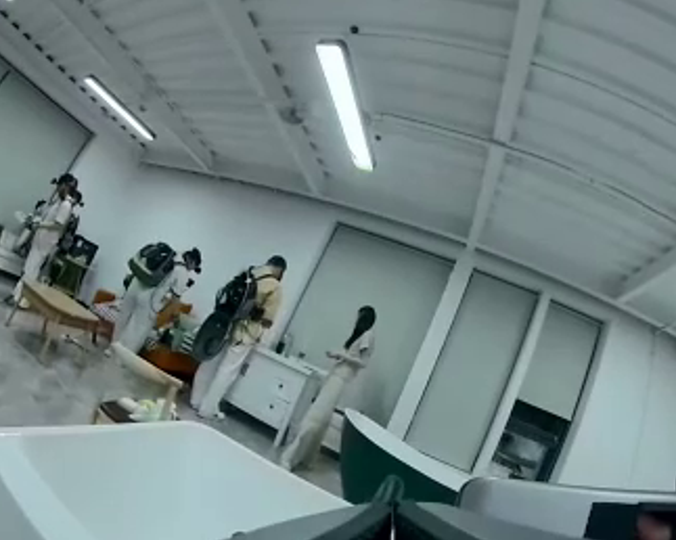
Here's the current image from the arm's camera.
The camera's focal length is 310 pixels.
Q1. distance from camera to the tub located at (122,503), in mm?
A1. 624 mm

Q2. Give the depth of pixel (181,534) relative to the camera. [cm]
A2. 76.4 cm

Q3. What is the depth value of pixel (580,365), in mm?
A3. 2677 mm

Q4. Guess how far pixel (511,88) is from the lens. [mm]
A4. 1602 mm

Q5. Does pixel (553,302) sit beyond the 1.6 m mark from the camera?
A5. yep

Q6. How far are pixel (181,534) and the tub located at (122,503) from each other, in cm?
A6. 28.7 cm

